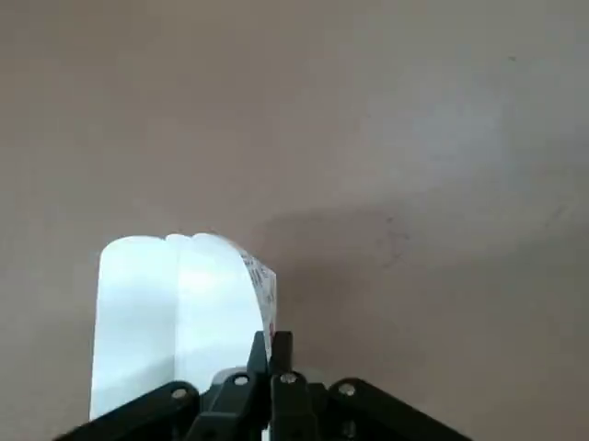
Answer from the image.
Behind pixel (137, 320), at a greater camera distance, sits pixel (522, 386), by 3 inches.
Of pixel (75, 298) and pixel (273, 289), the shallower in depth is pixel (273, 289).
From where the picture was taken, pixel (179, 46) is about 11 inches away.
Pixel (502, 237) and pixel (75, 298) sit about 13 inches from each other.
